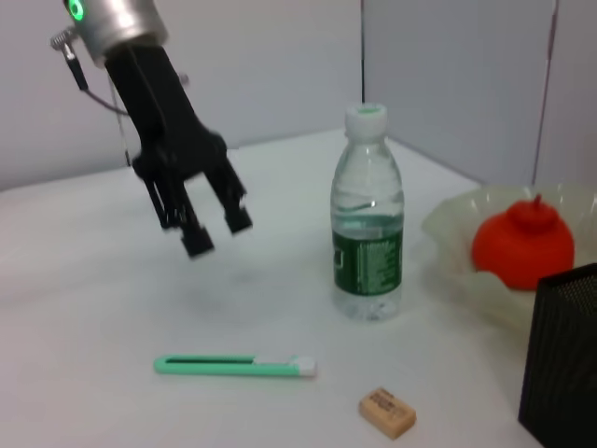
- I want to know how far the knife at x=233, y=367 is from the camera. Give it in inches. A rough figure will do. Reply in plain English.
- I'd say 17 inches.
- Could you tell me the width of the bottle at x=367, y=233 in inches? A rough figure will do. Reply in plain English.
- Approximately 2 inches.
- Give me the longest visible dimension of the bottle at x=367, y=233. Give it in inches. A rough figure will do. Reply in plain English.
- It's 7 inches long.
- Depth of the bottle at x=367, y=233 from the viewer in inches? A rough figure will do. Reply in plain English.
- Roughly 17 inches from the viewpoint.
